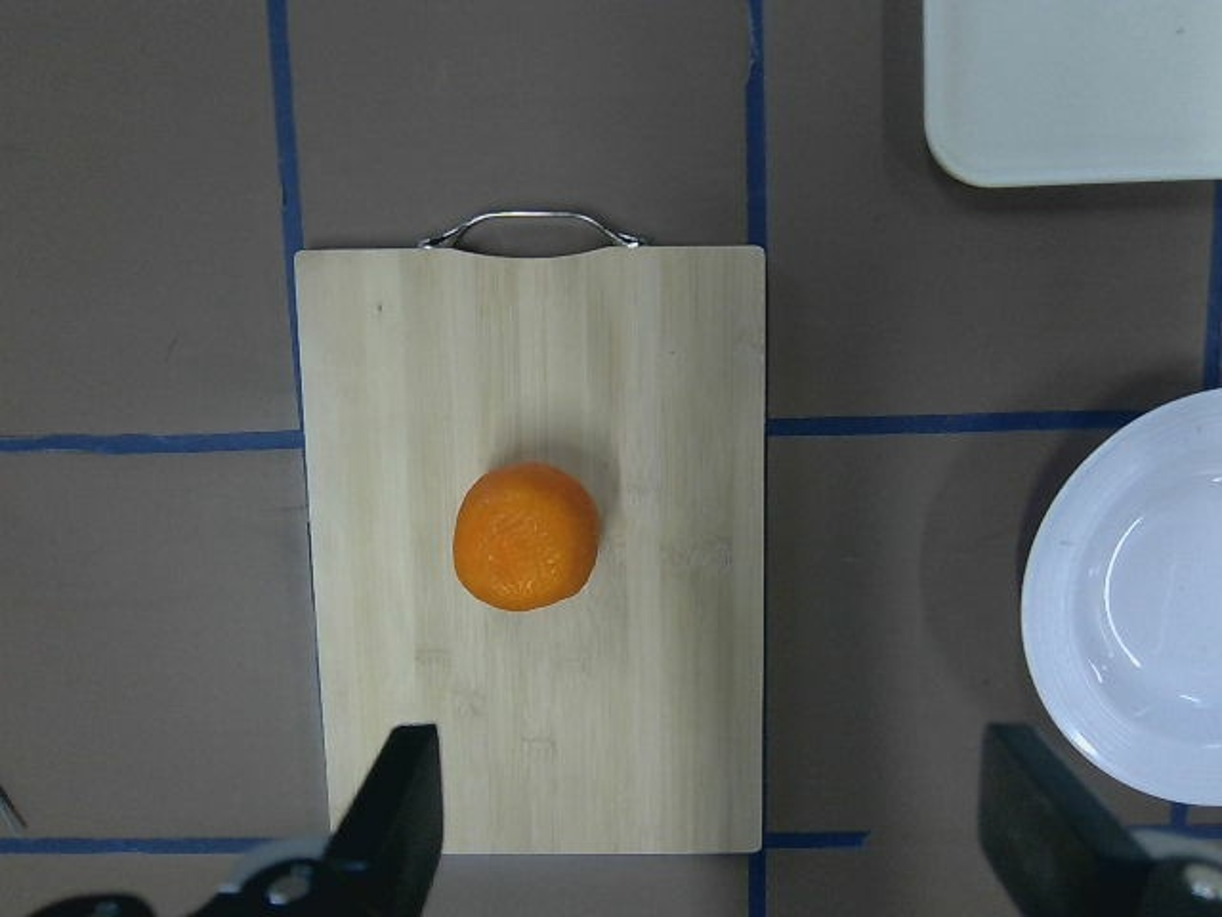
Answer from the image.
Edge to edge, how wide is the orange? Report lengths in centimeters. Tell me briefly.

A gripper closing on the orange needs an opening of about 6.6 centimeters.

